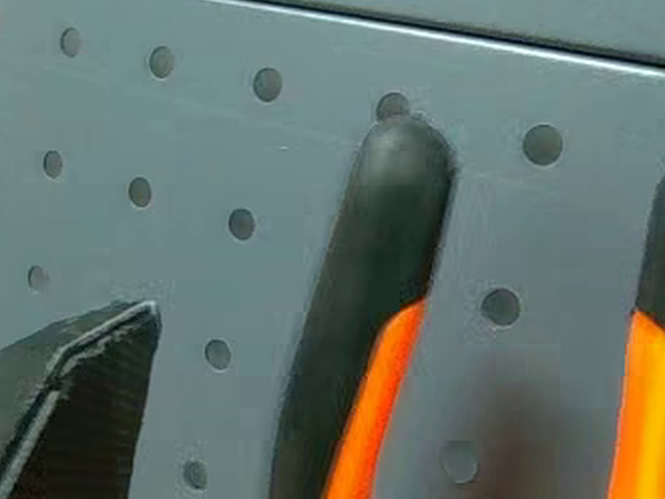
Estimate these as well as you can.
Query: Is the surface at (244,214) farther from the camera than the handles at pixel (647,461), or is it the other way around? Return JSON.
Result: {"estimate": "surface at (244,214)"}
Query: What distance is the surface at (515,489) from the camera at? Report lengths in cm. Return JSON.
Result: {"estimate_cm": 11.9}
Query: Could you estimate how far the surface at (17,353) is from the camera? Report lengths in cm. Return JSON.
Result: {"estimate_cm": 7.8}
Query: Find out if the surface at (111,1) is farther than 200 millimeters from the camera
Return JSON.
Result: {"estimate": false}
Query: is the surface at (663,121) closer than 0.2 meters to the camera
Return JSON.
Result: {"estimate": true}
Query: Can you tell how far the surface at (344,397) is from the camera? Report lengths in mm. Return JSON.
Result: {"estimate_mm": 94}
